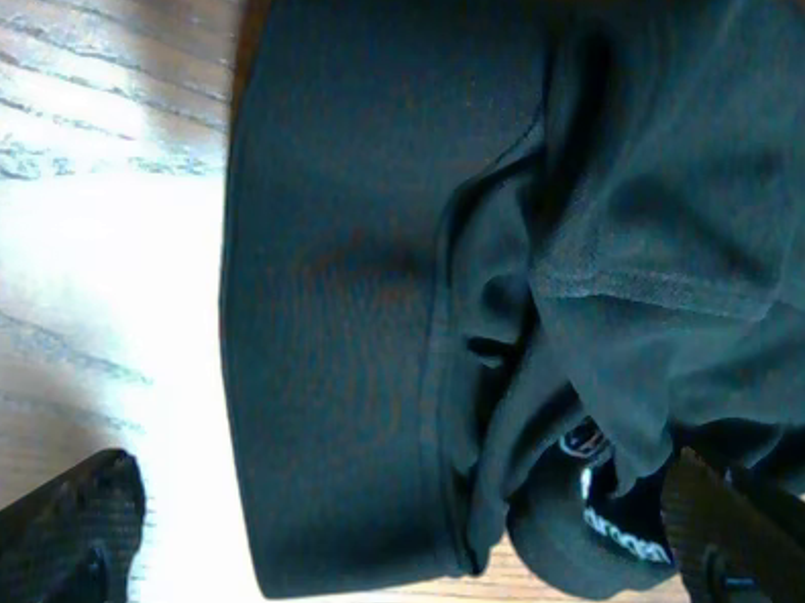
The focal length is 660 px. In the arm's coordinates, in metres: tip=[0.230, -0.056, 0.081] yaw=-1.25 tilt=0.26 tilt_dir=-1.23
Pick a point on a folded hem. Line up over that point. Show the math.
Folded hem: at (341, 288)
Spot straight below the gripper: (320, 242)
Offset right in the image ~ 0.003 m
Offset up in the image ~ -0.012 m
Image right, in the arm's axes = (cos(yaw), sin(yaw)) = (cos(-1.25), sin(-1.25)) = (0.315, -0.949)
Image up, in the arm's axes = (-sin(yaw), cos(yaw)) = (0.949, 0.315)
Move = offset right * image right + offset up * image up = 0.003 * (0.315, -0.949) + (-0.012) * (0.949, 0.315) = (-0.010, -0.007) m
New position = tip + move = (0.230, -0.056) + (-0.010, -0.007) = (0.220, -0.063) m
Distance to move = sqrt((-0.010)**2 + (-0.007)**2) = 0.012 m
Lined up to begin with (within 0.02 m)? 0.012 < 0.02, so yes
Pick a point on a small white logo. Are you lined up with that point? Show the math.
Small white logo: at (616, 532)
Spot straight below the gripper: (320, 242)
Offset right in the image ~ 0.084 m
Offset up in the image ~ -0.099 m
Image right, in the arm's axes = (cos(yaw), sin(yaw)) = (cos(-1.25), sin(-1.25)) = (0.315, -0.949)
Image up, in the arm's axes = (-sin(yaw), cos(yaw)) = (0.949, 0.315)
Move = offset right * image right + offset up * image up = 0.084 * (0.315, -0.949) + (-0.099) * (0.949, 0.315) = (-0.067, -0.111) m
New position = tip + move = (0.230, -0.056) + (-0.067, -0.111) = (0.163, -0.167) m
Distance to move = sqrt((-0.067)**2 + (-0.111)**2) = 0.130 m
Lined up (within 0.02 m)? 0.130 >= 0.02, so no
